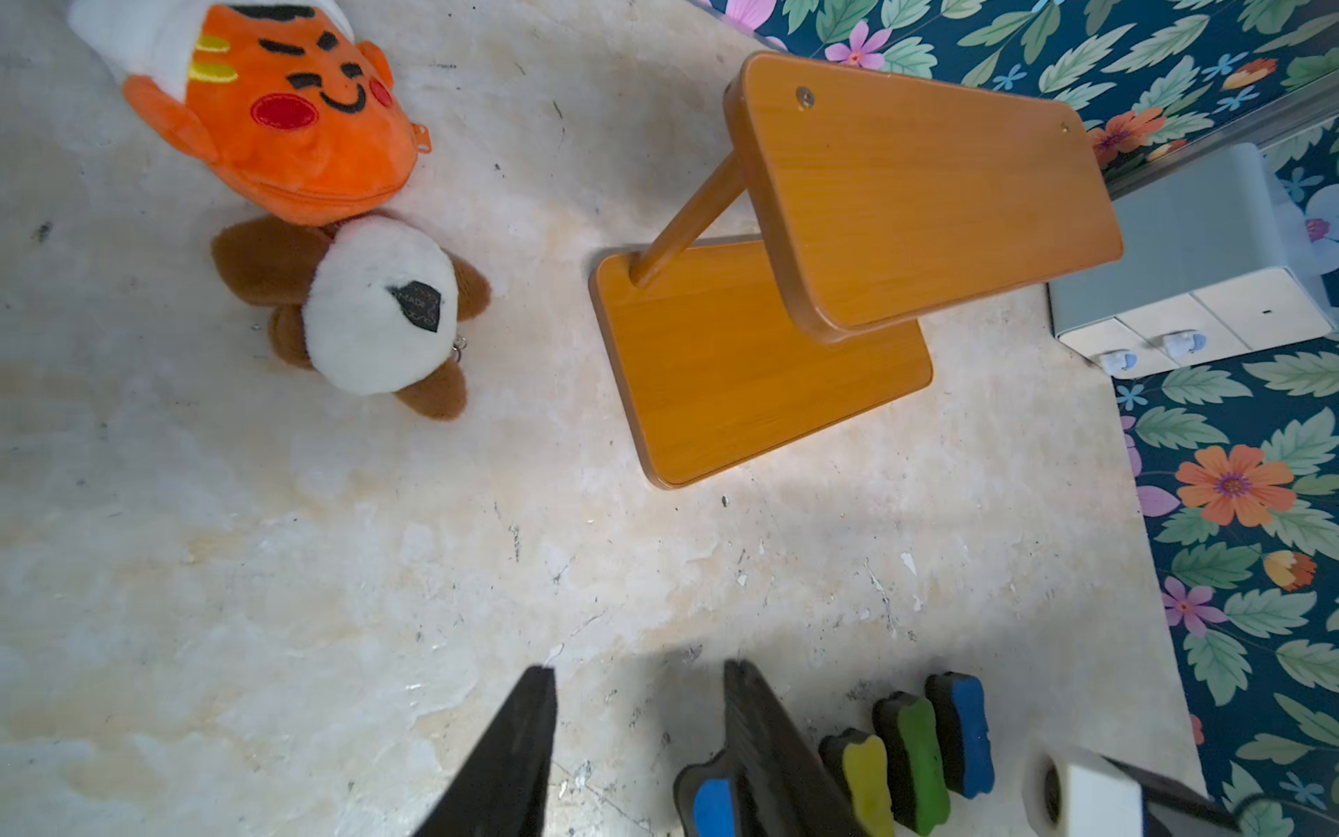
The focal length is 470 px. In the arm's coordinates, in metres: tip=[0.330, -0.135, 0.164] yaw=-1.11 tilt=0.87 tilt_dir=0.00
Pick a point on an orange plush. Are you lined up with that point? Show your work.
Orange plush: pixel (289, 108)
Where the gripper would land if it went straight down: (503, 618)
Error right in the picture ≈ -0.102 m
Error up in the picture ≈ 0.174 m
Picture right, in the arm's axes = (cos(yaw), sin(yaw)) = (cos(-1.11), sin(-1.11)) = (0.445, -0.896)
Picture up, in the arm's axes = (-sin(yaw), cos(yaw)) = (0.896, 0.445)
Move = error right × picture right + error up × picture up = -0.102 × (0.445, -0.896) + 0.174 × (0.896, 0.445) = (0.111, 0.169) m
Target = tip + move = (0.330, -0.135) + (0.111, 0.169) = (0.441, 0.034) m
Distance to move = √(0.111² + 0.169²) = 0.202 m
Lined up (within 0.02 m)? 0.202 ≥ 0.02, so no
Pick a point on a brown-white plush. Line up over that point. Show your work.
Brown-white plush: pixel (370, 312)
Where the gripper would land if it went straight down: (503, 618)
Error right in the picture ≈ -0.070 m
Error up in the picture ≈ 0.116 m
Picture right, in the arm's axes = (cos(yaw), sin(yaw)) = (cos(-1.11), sin(-1.11)) = (0.445, -0.896)
Picture up, in the arm's axes = (-sin(yaw), cos(yaw)) = (0.896, 0.445)
Move = error right × picture right + error up × picture up = -0.070 × (0.445, -0.896) + 0.116 × (0.896, 0.445) = (0.073, 0.114) m
Target = tip + move = (0.330, -0.135) + (0.073, 0.114) = (0.403, -0.021) m
Distance to move = √(0.073² + 0.114²) = 0.135 m
Lined up to begin with (within 0.02 m)? 0.135 ≥ 0.02, so no
